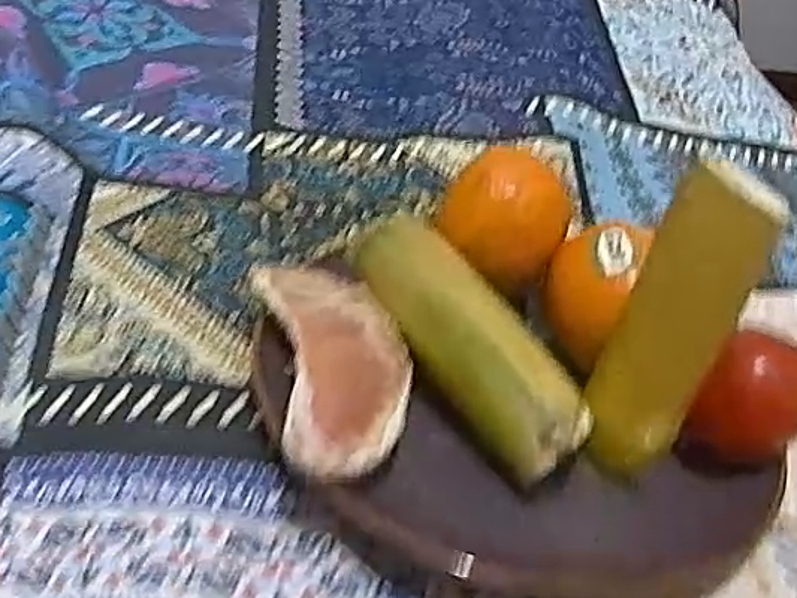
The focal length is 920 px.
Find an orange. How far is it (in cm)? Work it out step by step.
Pixel: (503, 217)
Edges: (464, 169), (551, 255)
Size in the image = √((551 − 464)² + (255 − 169)²) = 122 px
Actual size ≈ 4.6 cm
Depth = focal length × actual size / size in the image = 920 × 4.6 / 122 = 34.7 cm
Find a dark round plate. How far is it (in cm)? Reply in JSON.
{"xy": [585, 540], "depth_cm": 27.4}
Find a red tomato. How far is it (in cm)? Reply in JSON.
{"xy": [752, 405], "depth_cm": 27.6}
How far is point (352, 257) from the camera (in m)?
0.329
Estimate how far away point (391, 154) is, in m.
0.438
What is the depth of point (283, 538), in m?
0.281
